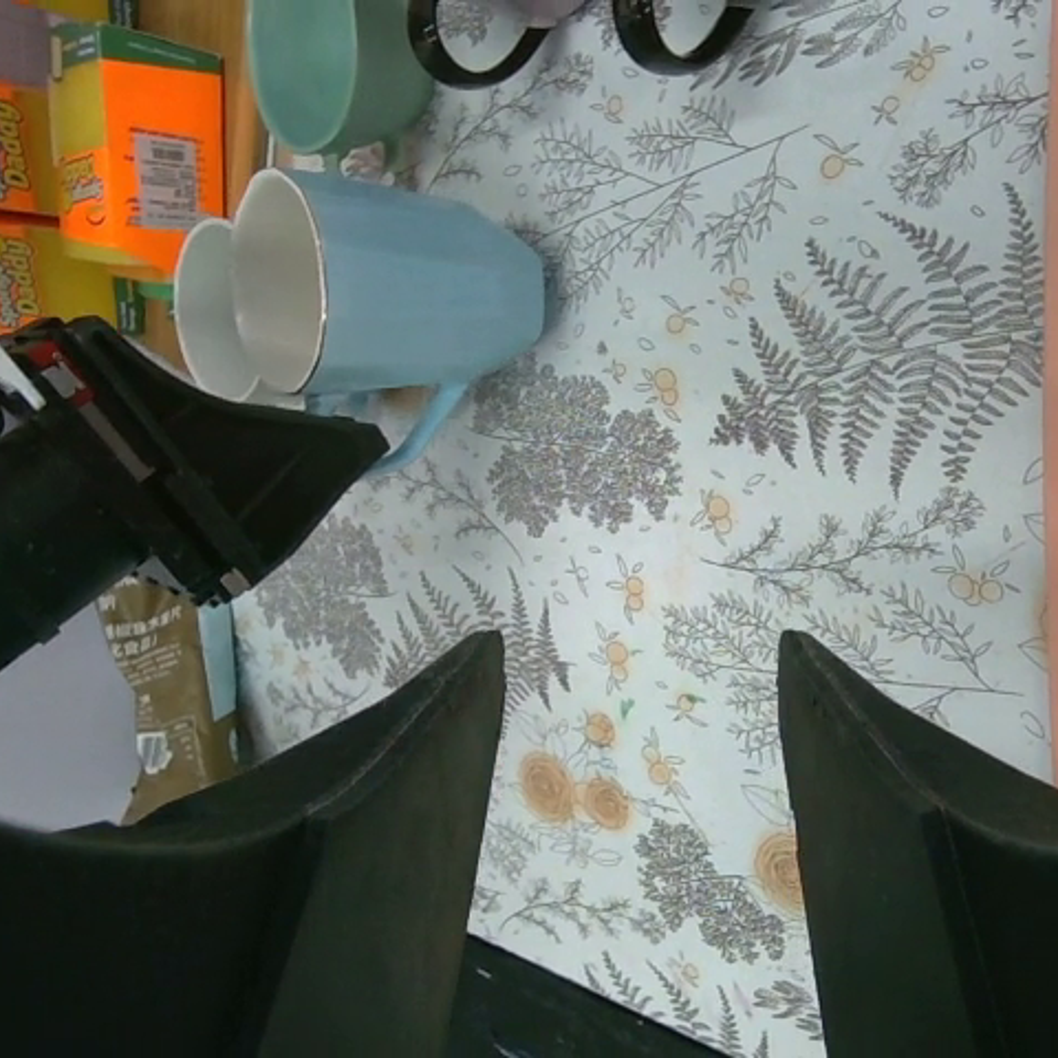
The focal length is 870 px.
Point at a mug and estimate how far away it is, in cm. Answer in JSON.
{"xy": [369, 285], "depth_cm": 31.8}
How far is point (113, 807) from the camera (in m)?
0.765
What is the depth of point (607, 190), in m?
0.376
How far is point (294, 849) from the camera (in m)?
0.063
